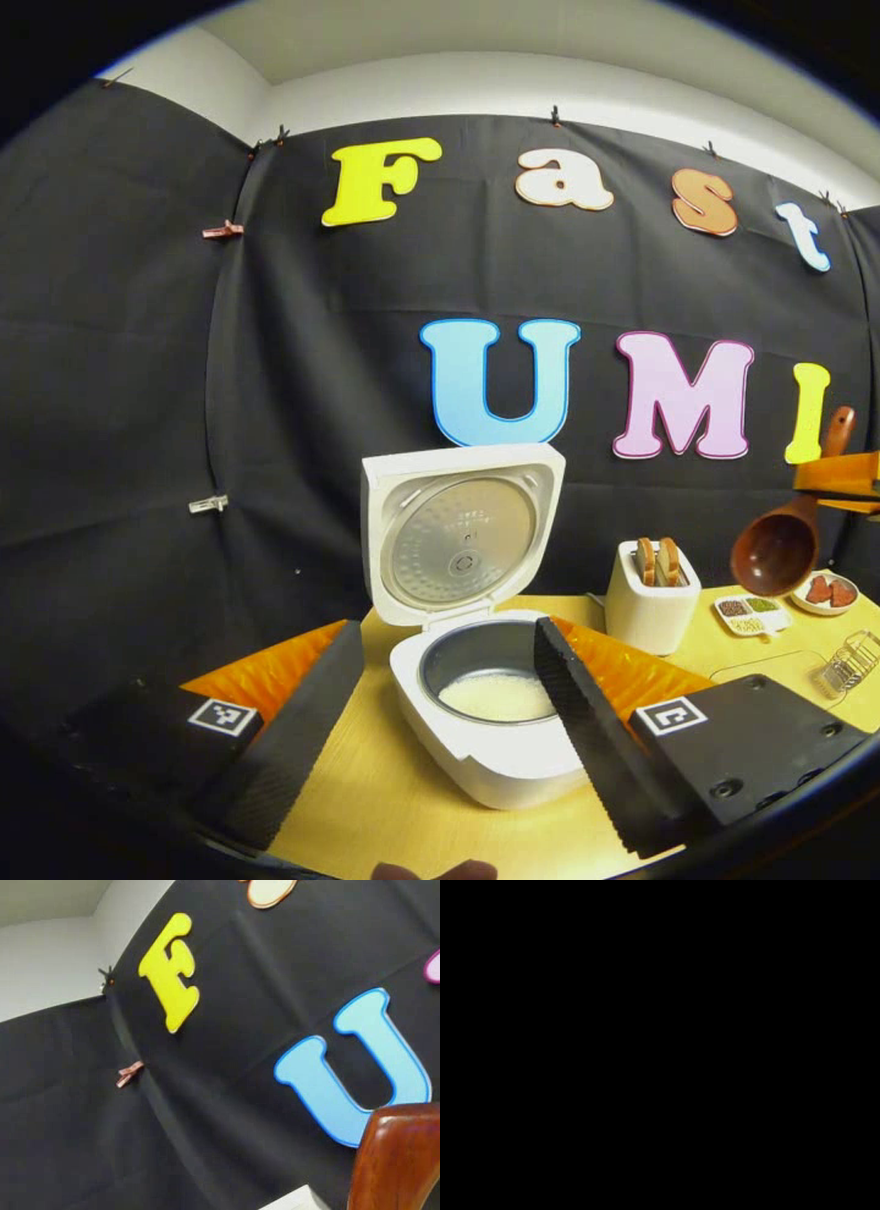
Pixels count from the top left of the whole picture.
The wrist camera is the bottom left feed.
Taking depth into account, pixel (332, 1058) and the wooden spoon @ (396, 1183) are 26.4 in apart.
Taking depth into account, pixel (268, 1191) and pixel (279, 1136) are 6.7 in apart.
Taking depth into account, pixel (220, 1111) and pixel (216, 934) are 20.3 in apart.
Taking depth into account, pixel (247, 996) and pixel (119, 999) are 21.4 in apart.
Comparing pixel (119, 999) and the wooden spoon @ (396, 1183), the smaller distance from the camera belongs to the wooden spoon @ (396, 1183).
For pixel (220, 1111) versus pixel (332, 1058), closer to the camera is pixel (332, 1058).
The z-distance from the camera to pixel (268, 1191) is 32.0 in.
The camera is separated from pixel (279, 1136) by 31.8 in.
